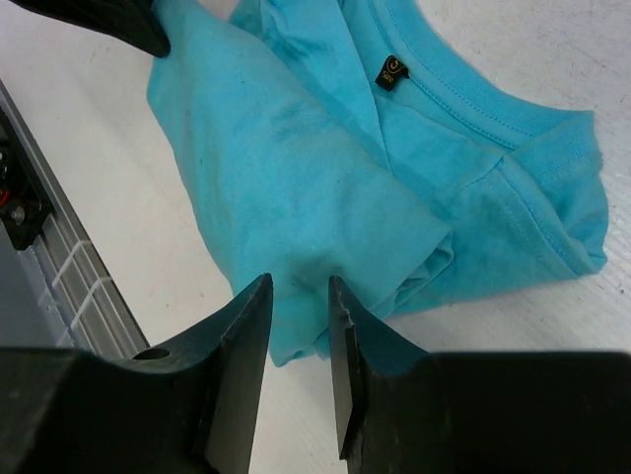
The 3D distance between the point at 252,287 and the point at 21,168 comes to 41.3 centimeters.
Of the two, the point at 501,126 and the point at 110,104, the one nearest the camera is the point at 501,126.
From the viewpoint of this photo, the point at 560,143 is 16.0 centimeters away.
Comparing the point at 252,287 and the point at 82,73, the smaller distance from the camera belongs to the point at 252,287.
The distance from the camera to the point at 21,168 is 40.5 centimeters.
The estimated depth of the point at 8,276 from the camera is 42.2 centimeters.
